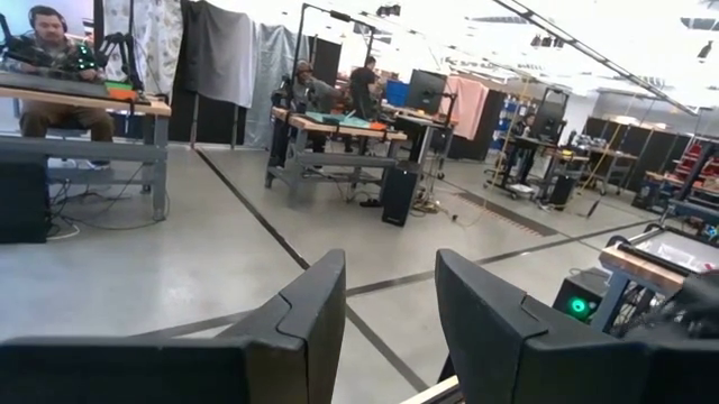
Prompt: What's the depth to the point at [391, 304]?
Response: About 7.9 feet

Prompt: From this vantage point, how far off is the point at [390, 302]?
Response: About 8.0 feet

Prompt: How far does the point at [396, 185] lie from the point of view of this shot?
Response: About 12.4 feet

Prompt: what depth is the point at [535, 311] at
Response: About 0.2 feet

